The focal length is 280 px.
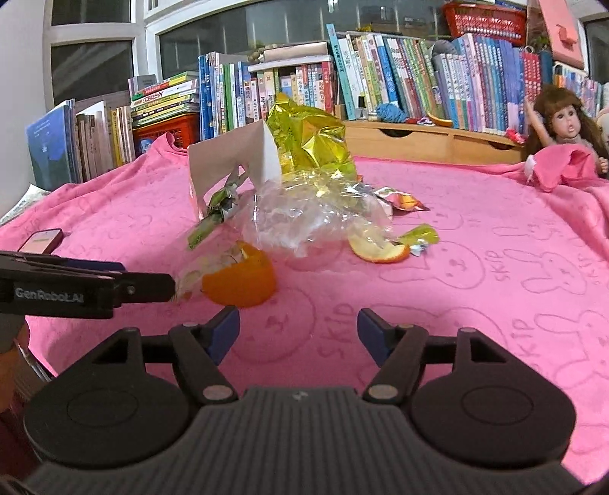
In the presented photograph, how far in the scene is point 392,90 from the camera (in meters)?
0.546

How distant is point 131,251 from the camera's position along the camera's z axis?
290 millimetres

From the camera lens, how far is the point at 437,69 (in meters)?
0.477

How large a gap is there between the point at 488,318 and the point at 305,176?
20.6 centimetres

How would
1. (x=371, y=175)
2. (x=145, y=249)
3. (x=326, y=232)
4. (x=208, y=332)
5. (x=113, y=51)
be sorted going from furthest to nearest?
(x=113, y=51), (x=371, y=175), (x=145, y=249), (x=326, y=232), (x=208, y=332)

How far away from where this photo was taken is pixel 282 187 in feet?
0.861

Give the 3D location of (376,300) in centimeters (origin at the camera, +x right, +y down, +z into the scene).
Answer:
(5.4, 4.1, 20.2)

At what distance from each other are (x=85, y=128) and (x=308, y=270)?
25.69 inches

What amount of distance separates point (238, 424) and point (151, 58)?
3.823 ft

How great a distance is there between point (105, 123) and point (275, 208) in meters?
0.642

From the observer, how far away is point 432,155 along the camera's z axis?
53.0 cm

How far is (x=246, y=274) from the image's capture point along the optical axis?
0.651 feet

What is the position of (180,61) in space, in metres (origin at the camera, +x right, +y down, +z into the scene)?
(-0.467, -0.701, 0.846)

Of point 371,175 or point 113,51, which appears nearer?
point 371,175

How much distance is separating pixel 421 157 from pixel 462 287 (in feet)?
1.377

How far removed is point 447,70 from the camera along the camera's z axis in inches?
17.62

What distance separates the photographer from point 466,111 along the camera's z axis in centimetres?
47.1

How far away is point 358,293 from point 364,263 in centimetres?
4.1

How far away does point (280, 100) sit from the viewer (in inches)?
11.42

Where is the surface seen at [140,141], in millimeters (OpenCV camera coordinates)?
(-465, -296, 678)

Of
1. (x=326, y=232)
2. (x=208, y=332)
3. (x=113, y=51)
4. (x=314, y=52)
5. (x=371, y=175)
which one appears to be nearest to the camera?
(x=208, y=332)

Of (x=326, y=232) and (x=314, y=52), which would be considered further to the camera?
(x=314, y=52)

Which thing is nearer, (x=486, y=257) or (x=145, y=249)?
(x=486, y=257)
